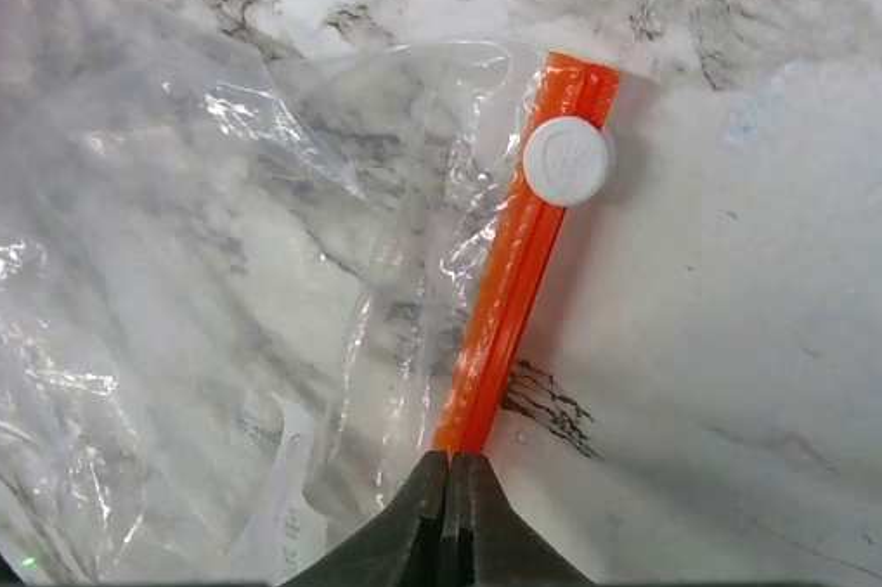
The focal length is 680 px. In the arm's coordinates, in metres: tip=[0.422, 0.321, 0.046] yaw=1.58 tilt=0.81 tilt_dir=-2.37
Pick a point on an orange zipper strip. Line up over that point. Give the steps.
Orange zipper strip: at (577, 89)
Going straight down, the gripper lands at: (515, 424)
Gap right in the image: about 0.021 m
Gap up in the image: about 0.075 m
Image right, in the arm's axes = (cos(yaw), sin(yaw)) = (cos(1.58), sin(1.58)) = (-0.009, 1.000)
Image up, in the arm's axes = (-sin(yaw), cos(yaw)) = (-1.000, -0.009)
Move = gap right * image right + gap up * image up = 0.021 * (-0.009, 1.000) + 0.075 * (-1.000, -0.009) = (-0.075, 0.020) m
Goal = tip + move = (0.422, 0.321) + (-0.075, 0.020) = (0.347, 0.341) m
Distance to move = sqrt((-0.075)^2 + 0.020^2) = 0.078 m
Lined up before the move (within 0.02 m)? 0.078 >= 0.02, so no
